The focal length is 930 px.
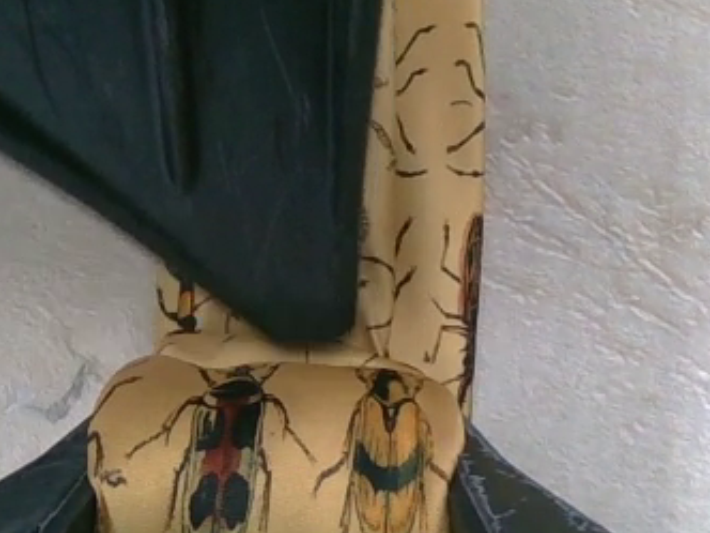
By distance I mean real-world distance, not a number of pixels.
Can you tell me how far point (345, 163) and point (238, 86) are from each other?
1.7cm

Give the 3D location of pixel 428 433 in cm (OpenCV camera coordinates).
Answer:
(0.8, 1.9, 10.7)

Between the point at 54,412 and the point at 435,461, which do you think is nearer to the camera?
the point at 435,461

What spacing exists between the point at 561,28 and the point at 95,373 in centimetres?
10.8

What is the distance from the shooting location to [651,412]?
0.154 m

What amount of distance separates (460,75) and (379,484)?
0.095 meters

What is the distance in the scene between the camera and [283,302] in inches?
5.19

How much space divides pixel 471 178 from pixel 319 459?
0.258ft

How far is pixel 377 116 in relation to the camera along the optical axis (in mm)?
166

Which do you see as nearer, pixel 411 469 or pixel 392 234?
pixel 411 469

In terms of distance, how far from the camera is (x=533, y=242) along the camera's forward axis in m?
0.164

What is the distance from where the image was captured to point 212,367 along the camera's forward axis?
0.418ft

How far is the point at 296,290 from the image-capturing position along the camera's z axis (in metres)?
0.130

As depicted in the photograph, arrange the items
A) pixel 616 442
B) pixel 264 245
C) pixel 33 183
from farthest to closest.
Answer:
pixel 33 183
pixel 616 442
pixel 264 245

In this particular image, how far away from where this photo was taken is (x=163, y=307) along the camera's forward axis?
15.2 centimetres

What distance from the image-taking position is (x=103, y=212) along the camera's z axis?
12.1cm

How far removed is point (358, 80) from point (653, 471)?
3.31 inches

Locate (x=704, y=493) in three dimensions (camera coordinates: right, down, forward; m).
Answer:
(0.056, 0.036, 0.149)

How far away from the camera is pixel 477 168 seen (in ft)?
0.553

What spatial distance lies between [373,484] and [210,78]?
0.168ft

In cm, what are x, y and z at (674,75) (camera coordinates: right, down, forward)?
(6.0, -3.6, 17.3)

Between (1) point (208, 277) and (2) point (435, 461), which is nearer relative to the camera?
(2) point (435, 461)

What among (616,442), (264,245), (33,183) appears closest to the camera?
(264,245)
